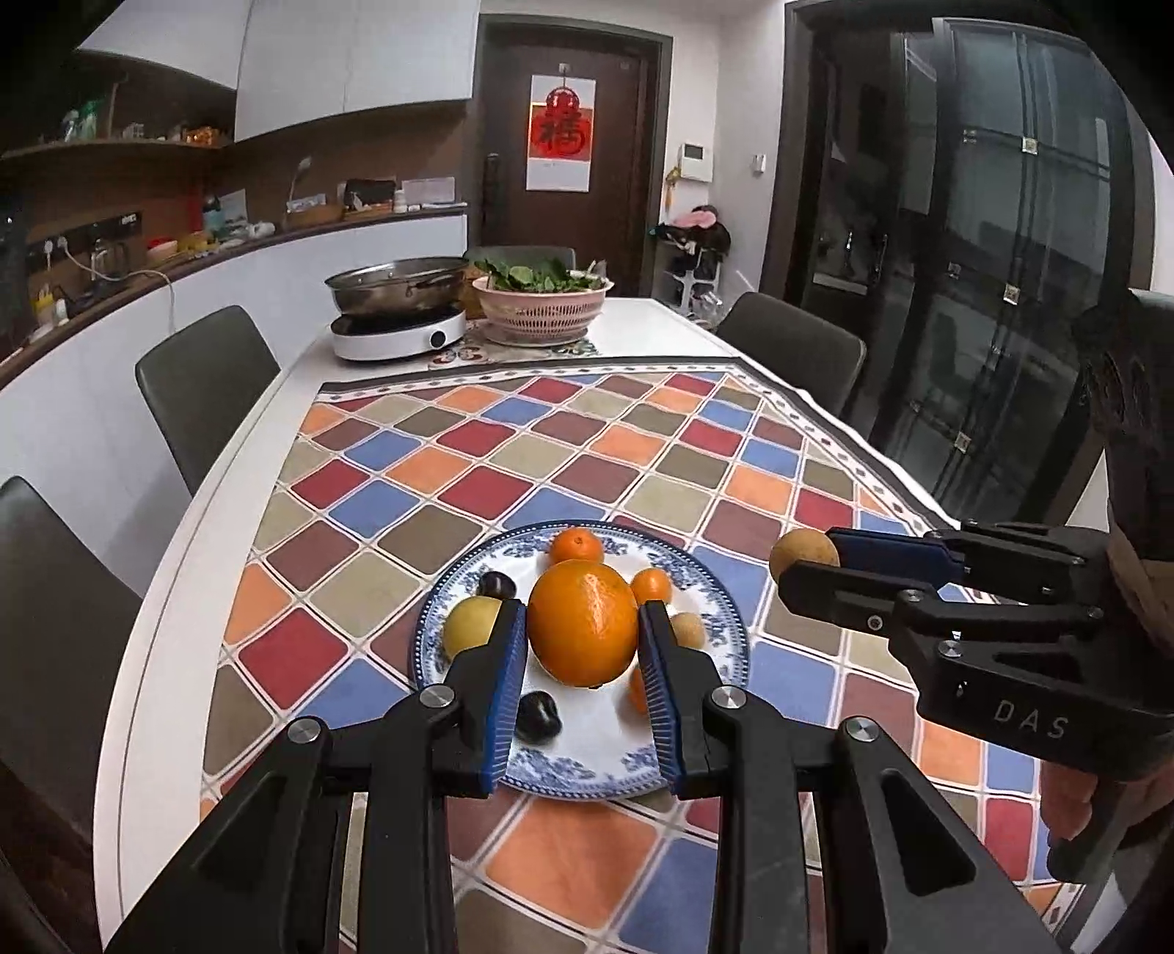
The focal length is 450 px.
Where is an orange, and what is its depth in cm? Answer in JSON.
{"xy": [580, 610], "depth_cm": 10.9}
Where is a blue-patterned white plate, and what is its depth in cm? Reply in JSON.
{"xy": [601, 753], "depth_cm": 21.9}
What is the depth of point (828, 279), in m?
1.816
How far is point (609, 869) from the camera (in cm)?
17.0
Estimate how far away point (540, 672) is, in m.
0.264
